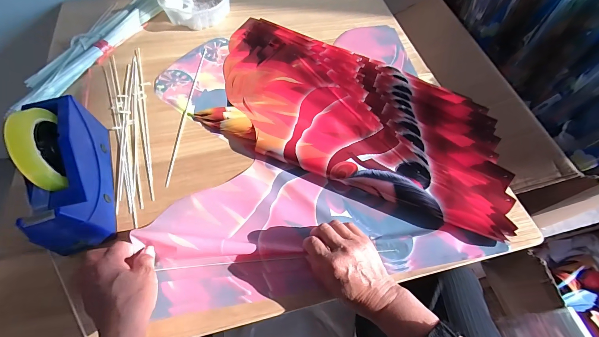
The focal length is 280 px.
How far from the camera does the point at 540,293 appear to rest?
0.491 metres

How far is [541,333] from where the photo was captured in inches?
17.76

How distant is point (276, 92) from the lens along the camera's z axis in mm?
540

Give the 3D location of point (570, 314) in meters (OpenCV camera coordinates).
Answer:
(0.435, 0.235, 0.445)

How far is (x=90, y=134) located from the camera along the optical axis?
16.22 inches

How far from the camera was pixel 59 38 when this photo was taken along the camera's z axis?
0.588 m

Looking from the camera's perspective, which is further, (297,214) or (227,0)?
(227,0)

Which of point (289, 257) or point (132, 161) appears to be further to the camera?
point (132, 161)

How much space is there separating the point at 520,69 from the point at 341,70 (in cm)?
51.5

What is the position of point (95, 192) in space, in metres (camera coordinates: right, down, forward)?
(-0.276, 0.033, 0.375)

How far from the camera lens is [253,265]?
1.254 feet

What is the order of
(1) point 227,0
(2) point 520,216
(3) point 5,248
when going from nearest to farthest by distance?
(3) point 5,248, (2) point 520,216, (1) point 227,0

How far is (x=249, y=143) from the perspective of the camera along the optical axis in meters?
0.472

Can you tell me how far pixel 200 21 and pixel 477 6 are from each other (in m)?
0.664

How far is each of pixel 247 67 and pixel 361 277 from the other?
45.4cm

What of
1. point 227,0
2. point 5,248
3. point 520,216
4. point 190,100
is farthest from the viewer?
point 227,0

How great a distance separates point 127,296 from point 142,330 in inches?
1.47

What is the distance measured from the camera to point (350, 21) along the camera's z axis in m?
0.674

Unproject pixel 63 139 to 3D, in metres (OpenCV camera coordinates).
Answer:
(-0.304, -0.037, 0.358)

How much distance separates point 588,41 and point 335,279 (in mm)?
819

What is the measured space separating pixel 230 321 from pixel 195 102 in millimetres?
378

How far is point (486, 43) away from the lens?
2.275 feet

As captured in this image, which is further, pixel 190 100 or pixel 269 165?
pixel 190 100
